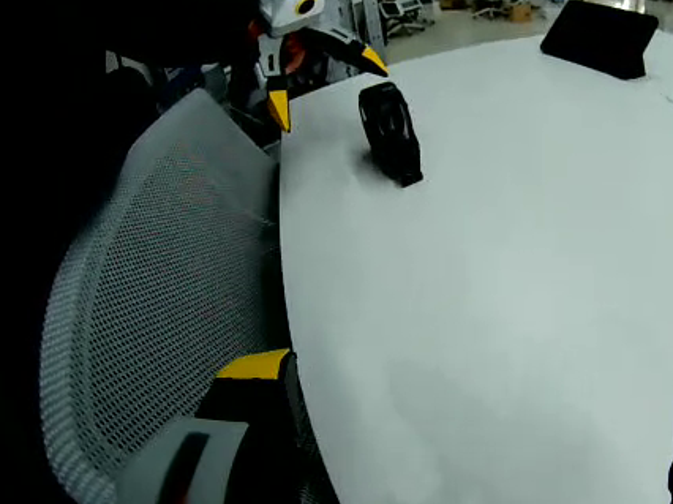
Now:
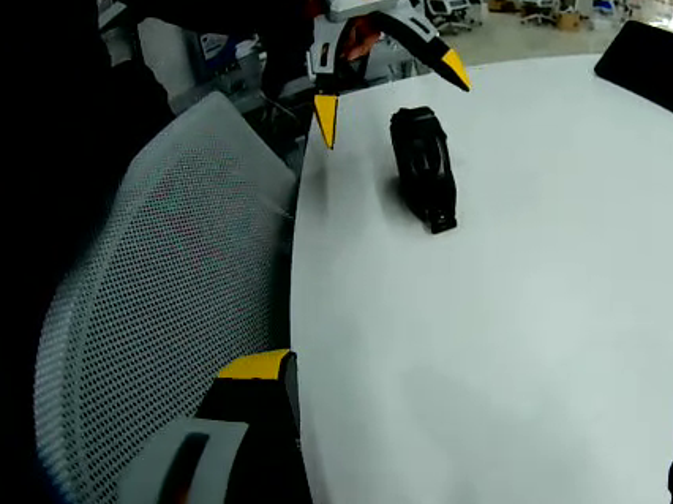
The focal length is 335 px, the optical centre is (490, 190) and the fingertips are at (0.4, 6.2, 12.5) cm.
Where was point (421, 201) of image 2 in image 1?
[389, 163]
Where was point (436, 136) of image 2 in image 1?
[399, 103]
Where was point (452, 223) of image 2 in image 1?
[419, 176]
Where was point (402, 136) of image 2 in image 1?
[369, 106]
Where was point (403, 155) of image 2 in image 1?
[371, 122]
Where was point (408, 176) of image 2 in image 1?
[377, 139]
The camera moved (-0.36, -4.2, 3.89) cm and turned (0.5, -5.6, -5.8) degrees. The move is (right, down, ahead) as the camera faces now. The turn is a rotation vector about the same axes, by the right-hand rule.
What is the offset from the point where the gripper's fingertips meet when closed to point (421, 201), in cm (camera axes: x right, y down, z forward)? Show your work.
Match in image 1: (389, 163)
Lens distortion: small
With the camera's turn undone = (389, 163) rotated by (-0.5, 5.6, 5.8) degrees = (427, 158)
Parallax in y = 158 − 201 = -43 px
Pixels from centre = 158 − 190 = -32 px
Depth = (focal length × move down − pixels from centre × move ahead) ÷ parallax = (335 × (-4.2) − (-32) × 3.89) ÷ (-43) = (-1407 − (-124.48)) ÷ (-43) = -1282.52 ÷ (-43) = 29.8 cm
Right of the camera = (x − centre x) × depth ÷ focal length = (421 − 490) × 29.8 ÷ 335 = -6.1 cm
Down from the camera = (y − centre y) × depth ÷ focal length = (201 − 190) × 29.8 ÷ 335 = 1.0 cm
From the fingertips = (right, down, depth) − fingertips = (-6.1, 1.0, 29.8) − (0.4, 6.2, 12.5) = (-6.5, -5.2, 17.3) cm
Would the fingertips close on that exact spot? no
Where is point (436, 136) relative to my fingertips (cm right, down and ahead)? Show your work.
Match in image 1: (399, 103)
Lens distortion: too large to triangulate
Depth ≈ 29.8 cm
Right of the camera = (x − centre x) × depth ÷ focal length = (436 − 490) × 29.8 ÷ 335 = -4.8 cm
Down from the camera = (y − centre y) × depth ÷ focal length = (136 − 190) × 29.8 ÷ 335 = -4.8 cm
From the fingertips = (right, down, depth) − fingertips = (-4.8, -4.8, 29.8) − (0.4, 6.2, 12.5) = (-5.2, -11.0, 17.3) cm
Would the fingertips close on that exact spot? no
